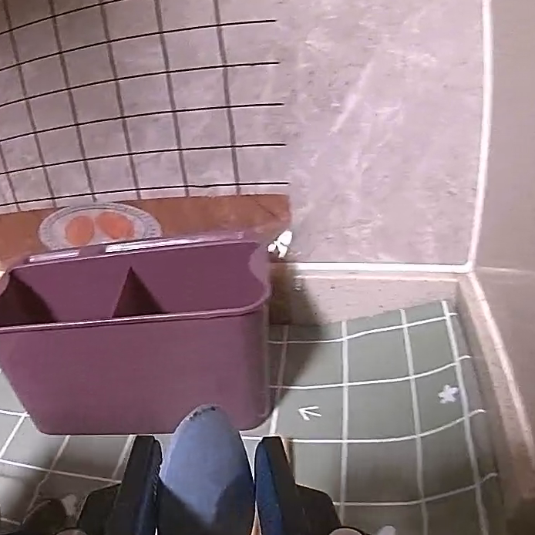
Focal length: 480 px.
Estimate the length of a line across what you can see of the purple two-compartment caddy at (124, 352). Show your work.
Physical span ~ 13.6 cm
Endpoints: (119, 243), (128, 434)
Span in the image = sqrt((128 - 119)**2 + (434 - 243)**2) = 191 px
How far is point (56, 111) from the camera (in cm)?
33.6
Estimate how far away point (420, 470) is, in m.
0.263
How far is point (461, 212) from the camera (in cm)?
31.7
